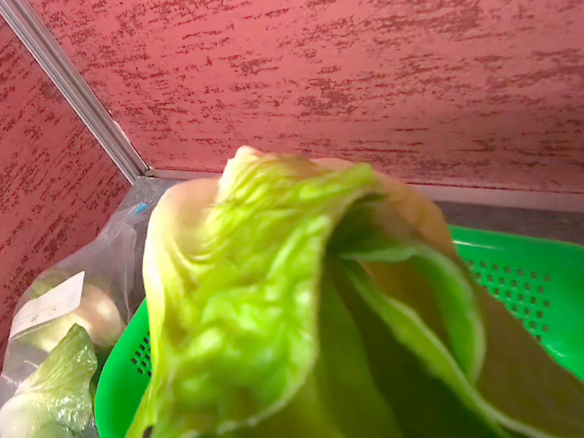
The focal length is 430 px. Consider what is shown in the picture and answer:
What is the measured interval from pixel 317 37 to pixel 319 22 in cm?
1.7

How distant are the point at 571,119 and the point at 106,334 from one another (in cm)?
47.0

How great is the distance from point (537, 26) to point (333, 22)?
0.505 ft

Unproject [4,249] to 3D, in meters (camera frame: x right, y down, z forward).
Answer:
(-0.461, 0.048, 0.612)

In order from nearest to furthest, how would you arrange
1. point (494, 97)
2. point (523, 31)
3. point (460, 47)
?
1. point (523, 31)
2. point (460, 47)
3. point (494, 97)

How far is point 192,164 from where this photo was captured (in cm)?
74.9

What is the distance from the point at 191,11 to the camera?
48.7 cm

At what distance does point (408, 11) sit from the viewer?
0.410 m

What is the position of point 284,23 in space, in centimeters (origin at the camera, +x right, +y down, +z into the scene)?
(-1.1, -18.8, 45.8)

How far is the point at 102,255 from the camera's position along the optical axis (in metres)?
0.505

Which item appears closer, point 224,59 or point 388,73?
point 388,73

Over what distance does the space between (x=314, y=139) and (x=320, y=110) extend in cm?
4.8

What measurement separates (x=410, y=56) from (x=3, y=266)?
24.74 inches

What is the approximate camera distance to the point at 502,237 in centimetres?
36.1

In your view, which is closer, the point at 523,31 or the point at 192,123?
the point at 523,31

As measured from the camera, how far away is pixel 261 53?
1.640ft

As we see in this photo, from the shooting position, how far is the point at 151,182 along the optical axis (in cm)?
75.6

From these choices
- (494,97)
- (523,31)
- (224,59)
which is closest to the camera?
(523,31)

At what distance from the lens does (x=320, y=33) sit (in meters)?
0.455

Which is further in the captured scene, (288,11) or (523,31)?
(288,11)

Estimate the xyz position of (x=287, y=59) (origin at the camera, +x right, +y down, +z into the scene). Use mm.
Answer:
(-8, -165, 494)

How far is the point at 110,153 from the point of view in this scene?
0.764 meters

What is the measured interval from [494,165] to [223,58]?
30.6cm
